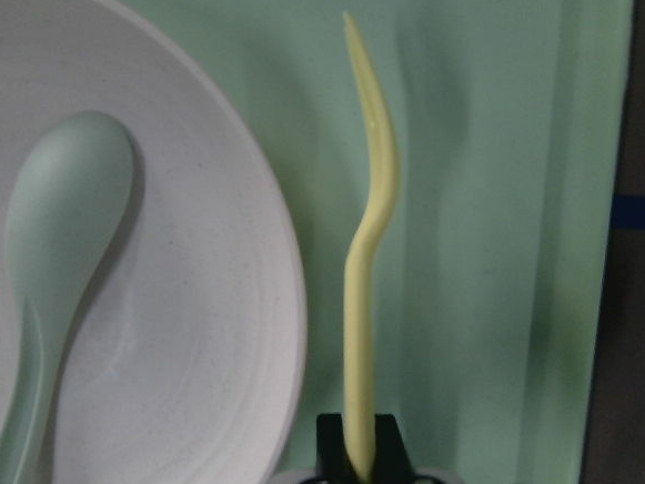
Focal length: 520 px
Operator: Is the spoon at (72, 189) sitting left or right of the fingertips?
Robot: left
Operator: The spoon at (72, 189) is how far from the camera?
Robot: 0.162 meters
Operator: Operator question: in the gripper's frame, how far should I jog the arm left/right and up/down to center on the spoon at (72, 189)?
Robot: left by 0.089 meters; up by 0.080 meters
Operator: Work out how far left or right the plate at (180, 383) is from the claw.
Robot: left by 0.058 meters
